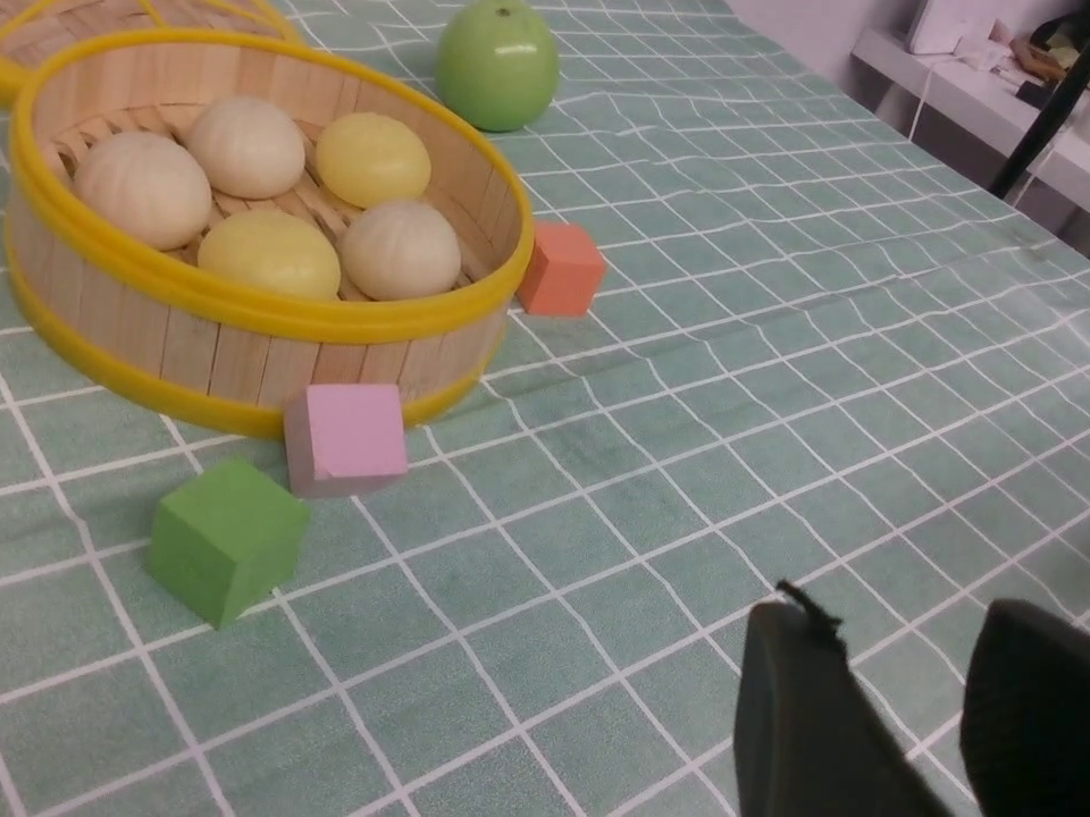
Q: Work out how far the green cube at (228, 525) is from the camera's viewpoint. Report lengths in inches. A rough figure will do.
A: About 13 in
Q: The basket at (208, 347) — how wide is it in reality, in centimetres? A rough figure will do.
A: About 20 cm
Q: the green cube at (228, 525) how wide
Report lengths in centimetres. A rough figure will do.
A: About 5 cm
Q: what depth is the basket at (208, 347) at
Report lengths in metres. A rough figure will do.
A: About 0.38 m
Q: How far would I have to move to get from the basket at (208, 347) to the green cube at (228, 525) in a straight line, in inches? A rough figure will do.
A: About 3 in
